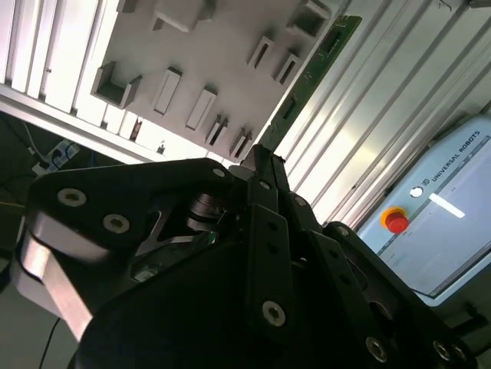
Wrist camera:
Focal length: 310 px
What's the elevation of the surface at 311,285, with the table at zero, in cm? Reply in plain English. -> The surface at 311,285 is 32.0 centimeters above the table.
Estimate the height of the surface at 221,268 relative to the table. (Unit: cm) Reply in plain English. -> Measured up from the table, the surface at 221,268 is at 32.4 centimeters.
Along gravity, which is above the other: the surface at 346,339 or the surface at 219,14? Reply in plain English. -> Of the surface at 346,339 and the surface at 219,14, the surface at 346,339 is higher.
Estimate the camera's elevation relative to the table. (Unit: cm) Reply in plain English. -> The camera is 38.1 centimeters above the table.
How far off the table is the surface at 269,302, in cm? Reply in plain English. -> The surface at 269,302 is 33.7 centimeters above the table.
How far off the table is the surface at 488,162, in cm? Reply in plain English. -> Relative to the table, the height of the surface at 488,162 is 3.5 centimeters.
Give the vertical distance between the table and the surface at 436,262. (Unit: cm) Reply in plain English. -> Measured up from the table, the surface at 436,262 is at 3.6 centimeters.
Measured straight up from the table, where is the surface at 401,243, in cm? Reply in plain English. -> The surface at 401,243 is 3.5 centimeters above the table.
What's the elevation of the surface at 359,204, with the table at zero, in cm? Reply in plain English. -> The surface at 359,204 is 0.0 centimeters above the table.
